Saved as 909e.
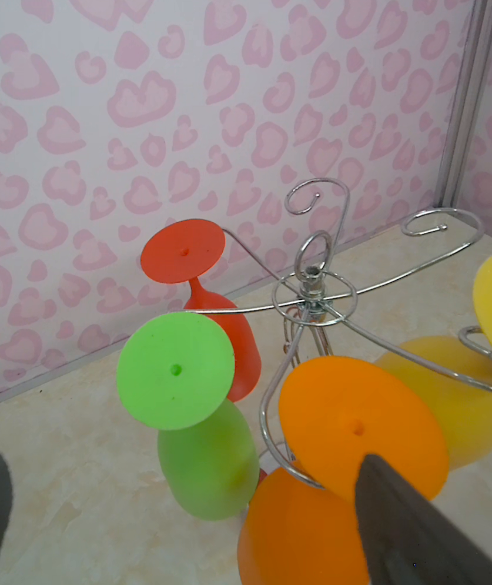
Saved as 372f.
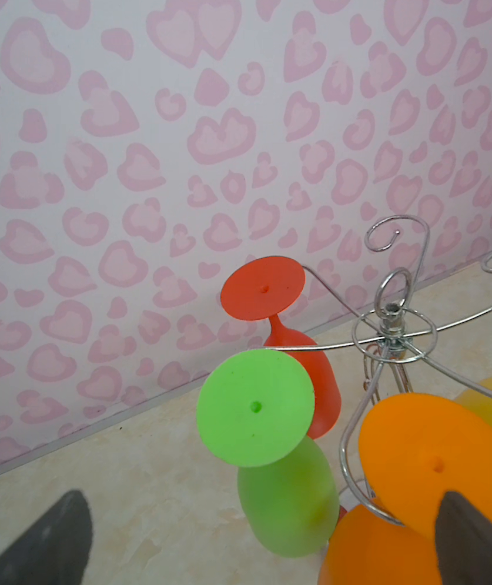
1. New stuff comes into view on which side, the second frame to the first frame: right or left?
Right
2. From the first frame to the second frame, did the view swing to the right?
No
